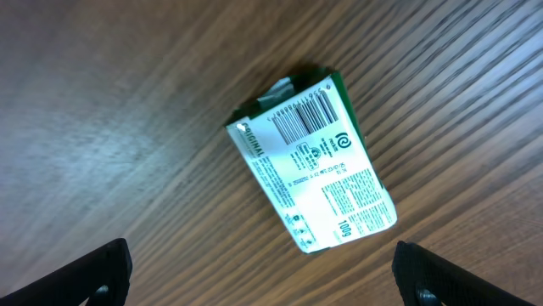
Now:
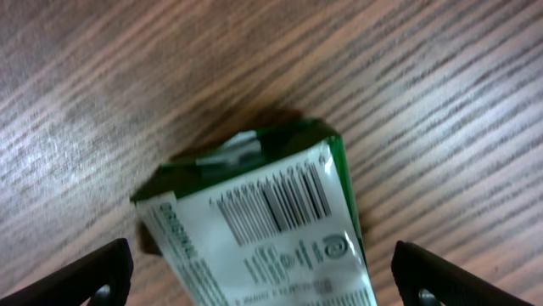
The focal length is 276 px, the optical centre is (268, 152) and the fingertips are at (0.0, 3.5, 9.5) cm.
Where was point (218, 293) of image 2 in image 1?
[278, 179]
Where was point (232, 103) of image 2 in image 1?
[273, 65]
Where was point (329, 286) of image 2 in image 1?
[344, 168]
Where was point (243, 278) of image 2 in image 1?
[292, 167]
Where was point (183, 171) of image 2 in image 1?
[250, 107]
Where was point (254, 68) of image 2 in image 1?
[285, 41]
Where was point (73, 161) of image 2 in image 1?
[182, 116]
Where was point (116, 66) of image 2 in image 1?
[203, 53]
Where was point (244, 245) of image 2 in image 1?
[290, 144]
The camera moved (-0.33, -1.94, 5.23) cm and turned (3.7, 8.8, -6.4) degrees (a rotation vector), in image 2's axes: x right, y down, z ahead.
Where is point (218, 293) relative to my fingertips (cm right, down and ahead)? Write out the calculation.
Same point in image 1: (278, 179)
Lens distortion: small
With the camera's turn undone = (278, 179) rotated by (-3.7, -8.8, 6.4) degrees = (231, 196)
Parallax in y = 196 − 293 = -97 px
Pixels from centre = 196 − 152 = 44 px
Depth = (focal length × move down − pixels from centre × move ahead) ÷ parallax = (276 × (-1.94) − 44 × 5.23) ÷ (-97) = (-535.44 − 230.12) ÷ (-97) = -765.56 ÷ (-97) = 7.9 cm
Right of the camera = (x − centre x) × depth ÷ focal length = (218 − 268) × 7.9 ÷ 276 = -1.4 cm
Down from the camera = (y − centre y) × depth ÷ focal length = (293 − 152) × 7.9 ÷ 276 = 4.0 cm
Offset = (right, down, depth) − fingertips = (-1.4, 4.0, 7.9) − (0.0, 3.5, 9.5) = (-1.4, 0.5, -1.6) cm
Between the fingers? yes
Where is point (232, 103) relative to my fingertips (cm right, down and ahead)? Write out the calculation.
Same point in image 1: (273, 65)
Lens distortion: small
With the camera's turn undone = (273, 65) rotated by (-3.7, -8.8, 6.4) degrees = (239, 82)
Parallax in y = 82 − 103 = -21 px
Pixels from centre = 82 − 152 = -70 px
Depth = (focal length × move down − pixels from centre × move ahead) ÷ parallax = (276 × (-1.94) − (-70) × 5.23) ÷ (-21) = (-535.44 − (-366.1)) ÷ (-21) = -169.34 ÷ (-21) = 8.1 cm
Right of the camera = (x − centre x) × depth ÷ focal length = (232 − 268) × 8.1 ÷ 276 = -1.1 cm
Down from the camera = (y − centre y) × depth ÷ focal length = (103 − 152) × 8.1 ÷ 276 = -1.4 cm
Offset = (right, down, depth) − fingertips = (-1.1, -1.4, 8.1) − (0.0, 3.5, 9.5) = (-1.1, -4.9, -1.4) cm
Between the fingers? no
